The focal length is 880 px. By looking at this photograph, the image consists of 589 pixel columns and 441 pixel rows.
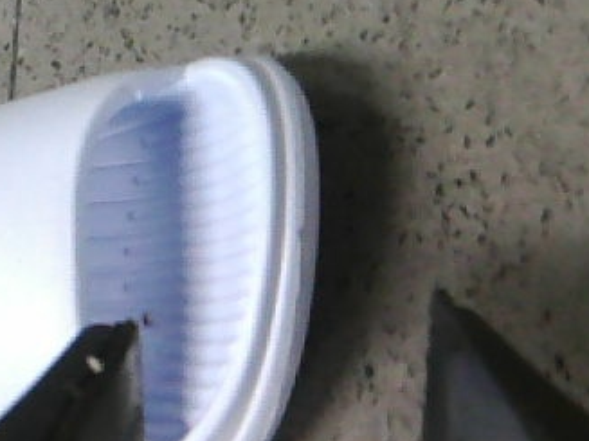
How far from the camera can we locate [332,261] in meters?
0.202

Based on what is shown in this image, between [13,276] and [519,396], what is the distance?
0.129 metres

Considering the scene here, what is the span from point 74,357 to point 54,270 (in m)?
0.089

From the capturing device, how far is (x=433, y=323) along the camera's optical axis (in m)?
0.117

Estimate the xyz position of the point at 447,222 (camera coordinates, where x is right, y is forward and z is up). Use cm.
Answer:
(3.2, 18.8, 0.0)

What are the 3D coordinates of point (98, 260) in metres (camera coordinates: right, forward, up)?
(-0.042, 0.188, -0.008)

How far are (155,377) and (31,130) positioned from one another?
0.061 m

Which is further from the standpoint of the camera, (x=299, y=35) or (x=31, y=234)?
(x=299, y=35)

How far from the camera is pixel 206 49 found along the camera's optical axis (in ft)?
0.766

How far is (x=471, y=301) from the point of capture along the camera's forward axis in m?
0.183

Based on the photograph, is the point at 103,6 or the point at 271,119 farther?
the point at 103,6

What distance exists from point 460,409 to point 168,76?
0.122 metres

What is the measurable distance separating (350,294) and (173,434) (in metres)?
0.048

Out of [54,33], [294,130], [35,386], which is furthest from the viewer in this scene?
[54,33]

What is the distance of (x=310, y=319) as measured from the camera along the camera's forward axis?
20.3cm

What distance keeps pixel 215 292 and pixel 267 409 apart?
0.085ft

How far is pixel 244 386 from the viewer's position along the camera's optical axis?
0.178 m

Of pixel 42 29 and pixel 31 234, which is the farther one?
pixel 42 29

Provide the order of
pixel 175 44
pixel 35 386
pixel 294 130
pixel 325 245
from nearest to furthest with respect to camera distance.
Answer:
1. pixel 35 386
2. pixel 294 130
3. pixel 325 245
4. pixel 175 44

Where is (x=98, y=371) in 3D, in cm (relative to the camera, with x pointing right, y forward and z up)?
(-2.1, 9.8, -1.6)

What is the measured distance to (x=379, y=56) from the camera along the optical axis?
203 millimetres

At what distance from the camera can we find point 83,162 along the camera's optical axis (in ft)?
0.619

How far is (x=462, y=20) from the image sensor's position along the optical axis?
193 mm
